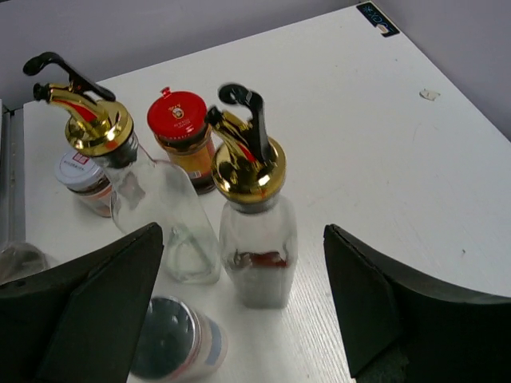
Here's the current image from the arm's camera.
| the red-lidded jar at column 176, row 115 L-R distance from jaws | left 8 cm |
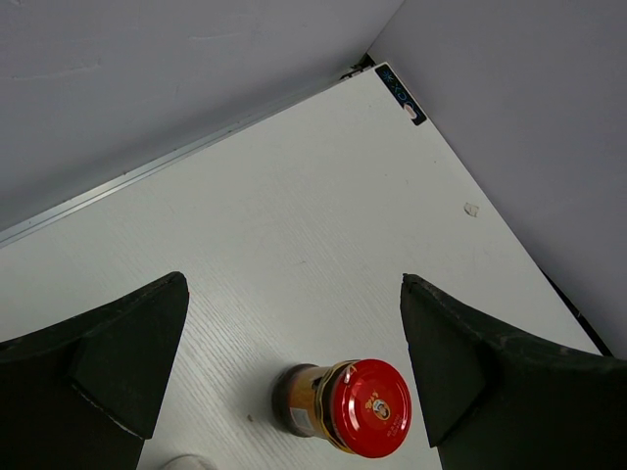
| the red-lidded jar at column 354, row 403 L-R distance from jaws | right 4 cm |
